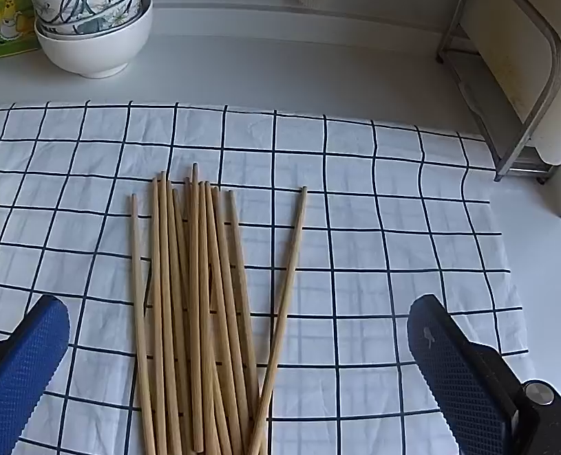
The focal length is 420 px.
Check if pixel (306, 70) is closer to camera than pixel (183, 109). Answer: No
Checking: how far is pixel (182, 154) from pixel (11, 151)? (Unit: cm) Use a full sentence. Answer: distance from pixel (182, 154) to pixel (11, 151) is roughly 18.0 cm
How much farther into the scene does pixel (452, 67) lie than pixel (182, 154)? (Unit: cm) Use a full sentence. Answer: The depth of pixel (452, 67) minus the depth of pixel (182, 154) comes out to 11.4 cm.
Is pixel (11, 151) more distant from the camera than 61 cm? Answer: No
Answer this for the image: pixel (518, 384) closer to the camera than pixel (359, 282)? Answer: Yes
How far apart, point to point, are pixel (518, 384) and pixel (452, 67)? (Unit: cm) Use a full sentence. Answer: A string stretched from pixel (518, 384) to pixel (452, 67) would measure 51.3 cm.
